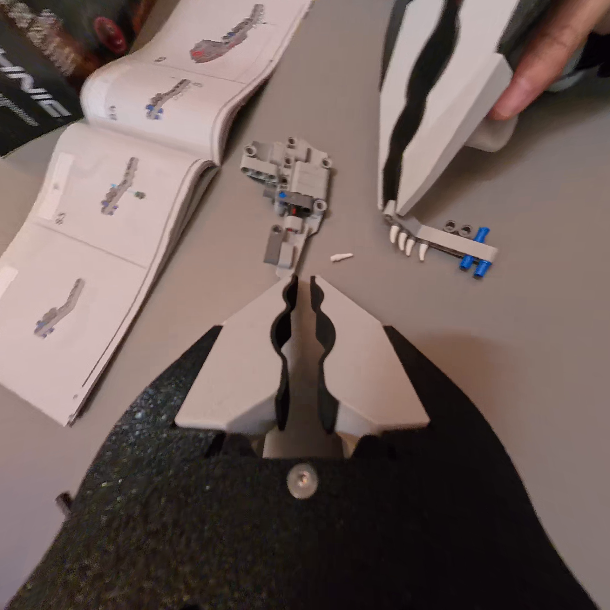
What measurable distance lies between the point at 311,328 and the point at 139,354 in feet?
0.361

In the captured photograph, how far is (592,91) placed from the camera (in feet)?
0.546

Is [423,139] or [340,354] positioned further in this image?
[423,139]

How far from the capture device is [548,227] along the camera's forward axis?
0.149 metres

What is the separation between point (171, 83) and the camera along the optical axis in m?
0.195

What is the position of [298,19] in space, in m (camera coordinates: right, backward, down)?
(-0.005, -0.217, -0.242)

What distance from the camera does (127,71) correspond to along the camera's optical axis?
202 millimetres

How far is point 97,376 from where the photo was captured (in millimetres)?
157

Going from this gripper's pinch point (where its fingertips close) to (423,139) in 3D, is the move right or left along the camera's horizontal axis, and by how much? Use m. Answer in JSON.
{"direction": "right", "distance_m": 0.054}

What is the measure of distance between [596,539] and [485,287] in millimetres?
121

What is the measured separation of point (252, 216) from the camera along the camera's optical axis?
6.97 inches

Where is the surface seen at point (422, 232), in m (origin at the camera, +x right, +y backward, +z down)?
(0.068, -0.149, -0.042)

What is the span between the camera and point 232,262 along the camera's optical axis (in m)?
0.170

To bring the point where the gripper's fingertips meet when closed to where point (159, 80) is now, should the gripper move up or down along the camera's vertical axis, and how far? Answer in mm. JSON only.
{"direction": "up", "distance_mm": 157}

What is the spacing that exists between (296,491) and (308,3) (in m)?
0.341

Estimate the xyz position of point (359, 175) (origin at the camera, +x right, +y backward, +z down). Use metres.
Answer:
(0.037, -0.174, -0.088)

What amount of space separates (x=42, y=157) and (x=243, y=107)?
176mm

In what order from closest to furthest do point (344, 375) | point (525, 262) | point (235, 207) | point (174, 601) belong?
point (174, 601) < point (344, 375) < point (525, 262) < point (235, 207)

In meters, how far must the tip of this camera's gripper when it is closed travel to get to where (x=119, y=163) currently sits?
0.163

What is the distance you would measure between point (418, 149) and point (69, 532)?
0.545ft

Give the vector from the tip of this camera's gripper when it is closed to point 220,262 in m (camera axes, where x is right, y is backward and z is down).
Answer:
(-0.057, -0.019, -0.014)

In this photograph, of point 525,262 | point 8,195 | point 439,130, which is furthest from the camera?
point 8,195

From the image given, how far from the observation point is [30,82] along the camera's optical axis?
19.0cm

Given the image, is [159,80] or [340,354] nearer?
[340,354]

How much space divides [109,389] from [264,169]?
0.543ft

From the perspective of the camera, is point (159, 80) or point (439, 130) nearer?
point (439, 130)

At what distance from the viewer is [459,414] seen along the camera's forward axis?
0.219 ft
